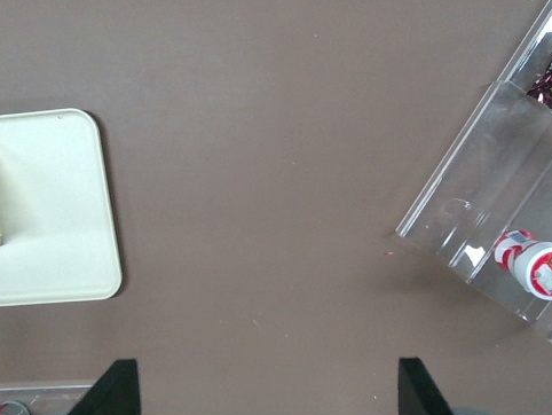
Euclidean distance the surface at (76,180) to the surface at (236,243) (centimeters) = 23.0
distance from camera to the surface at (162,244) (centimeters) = 62.8
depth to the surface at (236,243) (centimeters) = 61.6
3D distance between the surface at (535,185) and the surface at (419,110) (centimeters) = 17.2
